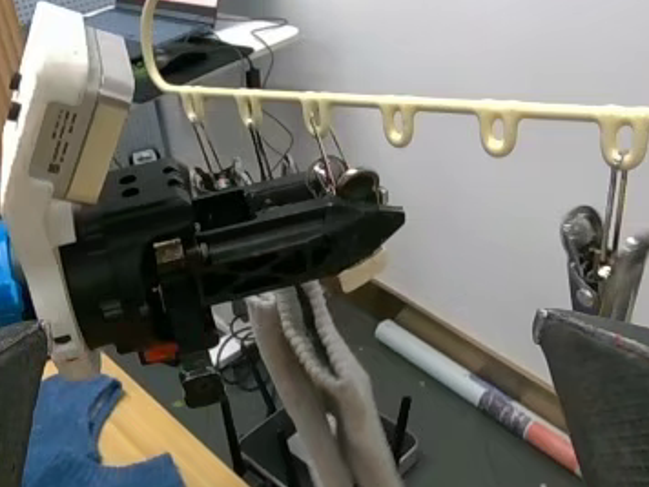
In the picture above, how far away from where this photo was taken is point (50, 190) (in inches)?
7.78

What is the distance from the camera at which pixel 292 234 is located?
225mm

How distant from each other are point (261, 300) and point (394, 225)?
0.07 metres

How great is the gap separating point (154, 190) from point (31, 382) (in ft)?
0.44

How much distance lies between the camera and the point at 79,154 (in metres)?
0.19

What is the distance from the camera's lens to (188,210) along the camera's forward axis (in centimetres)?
21.7

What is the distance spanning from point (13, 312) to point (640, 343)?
0.623 feet

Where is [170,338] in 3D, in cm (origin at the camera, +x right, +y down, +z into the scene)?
(-5.1, 3.2, 23.1)

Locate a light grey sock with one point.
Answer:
[332,389]

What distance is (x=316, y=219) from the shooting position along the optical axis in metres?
0.23

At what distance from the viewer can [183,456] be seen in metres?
0.43

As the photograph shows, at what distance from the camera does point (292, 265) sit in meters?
0.23

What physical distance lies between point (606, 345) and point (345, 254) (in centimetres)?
14.4

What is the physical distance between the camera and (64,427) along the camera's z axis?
44.9 centimetres

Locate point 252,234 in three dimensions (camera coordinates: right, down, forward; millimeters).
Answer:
(-24, -3, 226)
